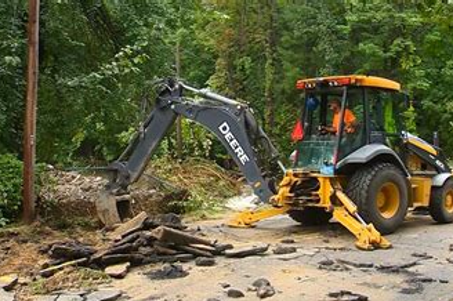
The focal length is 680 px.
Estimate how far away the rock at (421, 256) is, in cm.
921.1
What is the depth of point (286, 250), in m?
9.367
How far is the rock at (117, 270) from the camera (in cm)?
799.2
